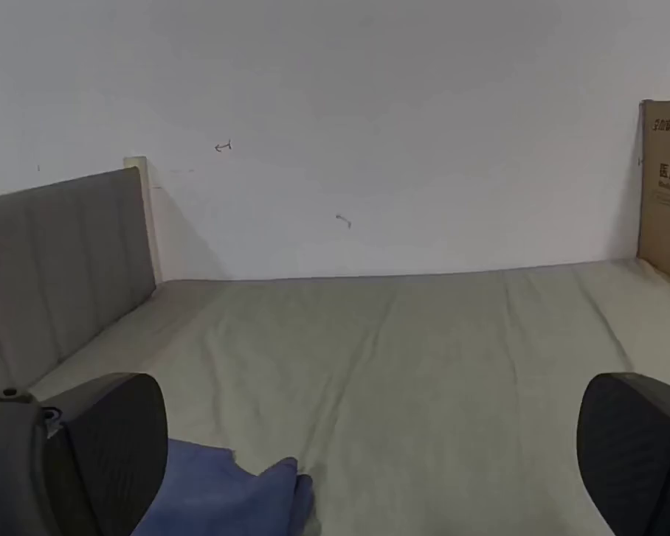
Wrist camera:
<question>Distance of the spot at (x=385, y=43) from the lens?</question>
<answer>~98.8 centimeters</answer>
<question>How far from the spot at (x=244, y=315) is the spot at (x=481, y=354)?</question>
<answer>~54.0 centimeters</answer>
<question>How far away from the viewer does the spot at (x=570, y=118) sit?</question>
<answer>~100.3 centimeters</answer>
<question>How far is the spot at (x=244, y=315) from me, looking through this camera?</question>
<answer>~98.5 centimeters</answer>
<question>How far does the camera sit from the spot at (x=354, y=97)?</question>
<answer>~104.4 centimeters</answer>
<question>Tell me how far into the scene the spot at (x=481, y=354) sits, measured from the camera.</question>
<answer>~74.0 centimeters</answer>
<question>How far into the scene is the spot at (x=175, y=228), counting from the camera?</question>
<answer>~121.5 centimeters</answer>
